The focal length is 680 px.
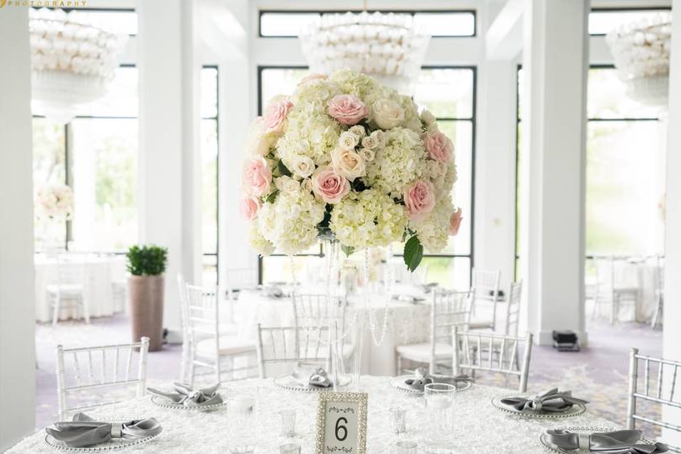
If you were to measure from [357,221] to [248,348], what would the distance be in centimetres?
366

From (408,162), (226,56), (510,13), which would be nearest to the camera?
(408,162)

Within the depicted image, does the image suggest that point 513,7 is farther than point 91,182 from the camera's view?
No

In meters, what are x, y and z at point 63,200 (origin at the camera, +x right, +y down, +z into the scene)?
(-3.75, -0.36, 9.42)

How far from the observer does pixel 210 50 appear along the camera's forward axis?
10.7 m

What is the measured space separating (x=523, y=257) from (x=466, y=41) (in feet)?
14.7

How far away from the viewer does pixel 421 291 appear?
6.39 meters

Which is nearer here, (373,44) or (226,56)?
(373,44)

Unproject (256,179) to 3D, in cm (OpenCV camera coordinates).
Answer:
(-26, -15, 213)

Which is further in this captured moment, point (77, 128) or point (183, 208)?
point (77, 128)

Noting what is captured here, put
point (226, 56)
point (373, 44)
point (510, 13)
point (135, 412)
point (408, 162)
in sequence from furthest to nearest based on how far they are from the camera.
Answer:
1. point (226, 56)
2. point (510, 13)
3. point (373, 44)
4. point (135, 412)
5. point (408, 162)

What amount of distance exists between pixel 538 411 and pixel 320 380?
2.95 ft

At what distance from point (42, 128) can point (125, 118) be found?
4.39 ft

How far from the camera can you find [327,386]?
2.85 m

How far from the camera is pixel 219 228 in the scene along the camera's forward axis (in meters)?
11.6

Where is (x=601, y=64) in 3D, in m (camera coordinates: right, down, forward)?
(4.24, -2.64, 11.03)

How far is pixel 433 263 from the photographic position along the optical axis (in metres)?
11.9

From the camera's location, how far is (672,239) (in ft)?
13.1

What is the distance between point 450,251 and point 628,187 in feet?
11.3

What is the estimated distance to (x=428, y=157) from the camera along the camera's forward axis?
2160 mm

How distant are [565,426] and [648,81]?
6803 mm

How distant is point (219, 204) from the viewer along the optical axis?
1166 cm

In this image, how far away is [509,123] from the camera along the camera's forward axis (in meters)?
11.1
